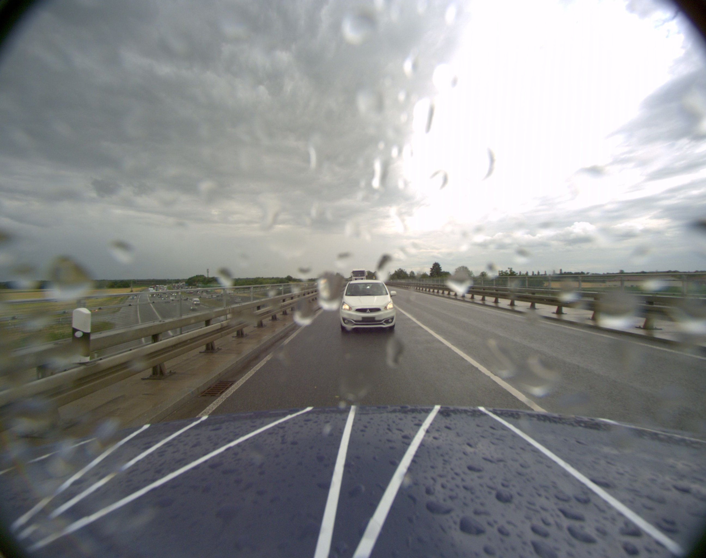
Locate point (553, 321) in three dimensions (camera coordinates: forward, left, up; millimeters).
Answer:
(8008, -6429, -1297)

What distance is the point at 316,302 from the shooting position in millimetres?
16993

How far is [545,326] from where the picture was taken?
768 centimetres

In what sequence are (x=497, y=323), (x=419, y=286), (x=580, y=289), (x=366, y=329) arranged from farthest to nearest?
(x=419, y=286) → (x=580, y=289) → (x=497, y=323) → (x=366, y=329)

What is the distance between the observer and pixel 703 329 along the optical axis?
16.0 ft

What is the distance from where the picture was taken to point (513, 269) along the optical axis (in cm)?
6408

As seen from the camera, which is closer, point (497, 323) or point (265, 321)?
point (265, 321)

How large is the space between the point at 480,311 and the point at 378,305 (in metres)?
6.16

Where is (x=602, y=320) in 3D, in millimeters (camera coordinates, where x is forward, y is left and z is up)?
(7884, -7883, -1230)

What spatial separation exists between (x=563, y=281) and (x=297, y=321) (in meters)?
13.0

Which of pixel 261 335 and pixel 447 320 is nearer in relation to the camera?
pixel 261 335

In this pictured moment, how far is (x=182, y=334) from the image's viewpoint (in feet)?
14.0

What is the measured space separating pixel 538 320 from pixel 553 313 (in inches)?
56.8

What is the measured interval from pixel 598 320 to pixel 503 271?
6621 centimetres

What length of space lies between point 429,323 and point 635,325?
565 cm

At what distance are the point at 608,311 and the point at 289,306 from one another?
32.9 feet

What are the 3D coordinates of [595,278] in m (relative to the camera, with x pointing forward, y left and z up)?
(10.69, -10.41, 0.16)

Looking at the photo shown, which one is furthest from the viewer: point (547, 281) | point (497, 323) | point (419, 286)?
point (419, 286)

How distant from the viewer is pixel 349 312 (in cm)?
756

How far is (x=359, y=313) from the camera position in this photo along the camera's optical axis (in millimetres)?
6775

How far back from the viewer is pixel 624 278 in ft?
31.5

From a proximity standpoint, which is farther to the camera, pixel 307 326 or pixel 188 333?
pixel 307 326

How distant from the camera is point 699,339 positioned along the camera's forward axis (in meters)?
5.46
